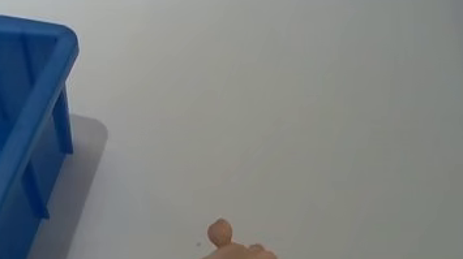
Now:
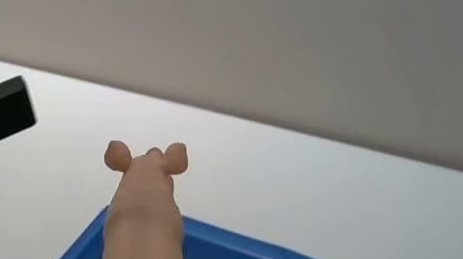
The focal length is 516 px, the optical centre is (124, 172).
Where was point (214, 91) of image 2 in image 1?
out of view
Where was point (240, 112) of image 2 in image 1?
out of view
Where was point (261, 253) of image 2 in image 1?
out of view
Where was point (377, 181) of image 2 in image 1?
out of view
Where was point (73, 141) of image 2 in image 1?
out of view
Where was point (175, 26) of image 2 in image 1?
out of view
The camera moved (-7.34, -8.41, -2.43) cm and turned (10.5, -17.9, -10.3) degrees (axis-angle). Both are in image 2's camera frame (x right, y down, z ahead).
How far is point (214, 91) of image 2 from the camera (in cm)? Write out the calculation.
Same point in image 1: out of view, so can't triangulate
Depth by eye ≈ 57.3 cm
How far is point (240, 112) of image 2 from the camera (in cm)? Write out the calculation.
Same point in image 1: out of view, so can't triangulate
Depth by eye ≈ 56.8 cm
